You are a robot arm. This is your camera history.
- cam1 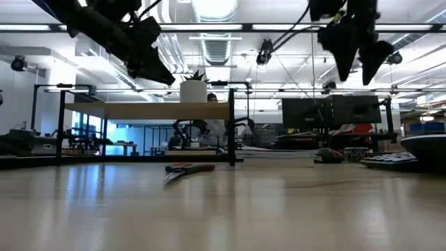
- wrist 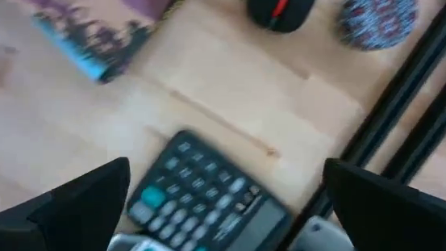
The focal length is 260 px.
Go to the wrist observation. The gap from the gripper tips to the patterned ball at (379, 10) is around 22 centimetres.
